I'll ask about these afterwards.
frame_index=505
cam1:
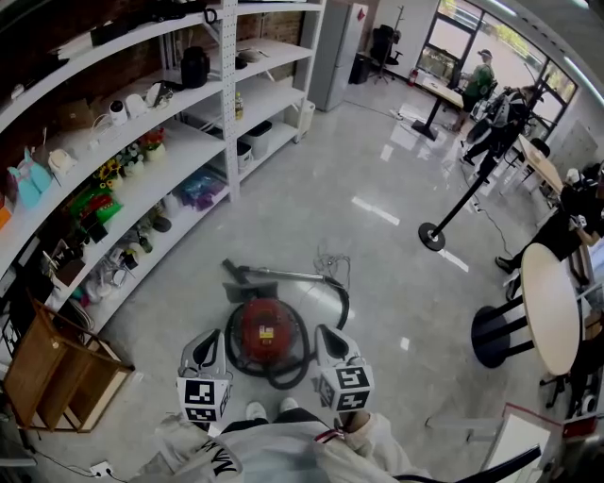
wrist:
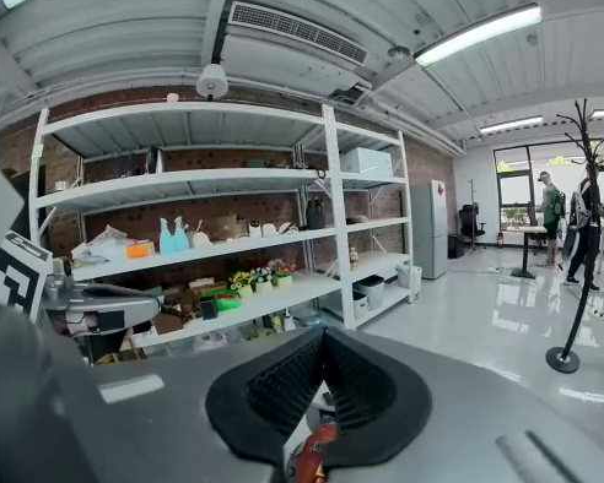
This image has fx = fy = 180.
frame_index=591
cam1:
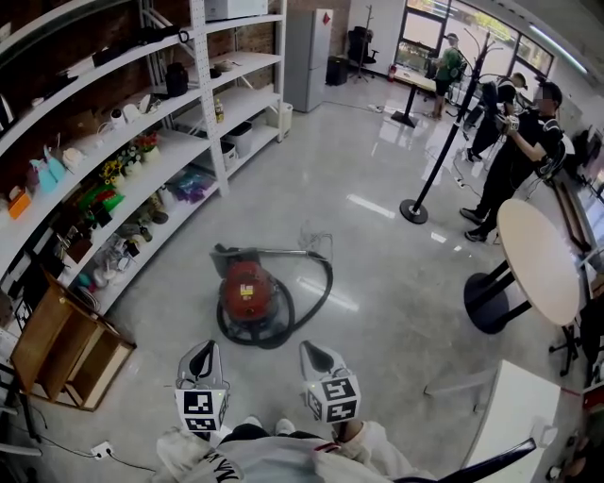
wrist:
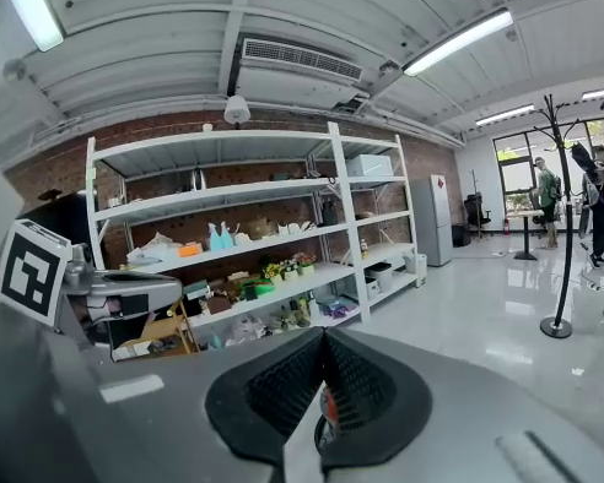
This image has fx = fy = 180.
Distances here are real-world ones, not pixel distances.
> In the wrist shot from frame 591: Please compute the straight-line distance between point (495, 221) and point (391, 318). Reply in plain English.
They're about 4.61 meters apart.
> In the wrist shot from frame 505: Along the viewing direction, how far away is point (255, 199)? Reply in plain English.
1.67 meters or so.
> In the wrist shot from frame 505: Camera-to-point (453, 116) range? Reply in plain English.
It's about 2.31 meters away.
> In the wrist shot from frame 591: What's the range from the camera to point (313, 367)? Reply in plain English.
Roughly 0.10 meters.
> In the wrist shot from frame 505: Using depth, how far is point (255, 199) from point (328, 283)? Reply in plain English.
Roughly 0.99 meters in a straight line.
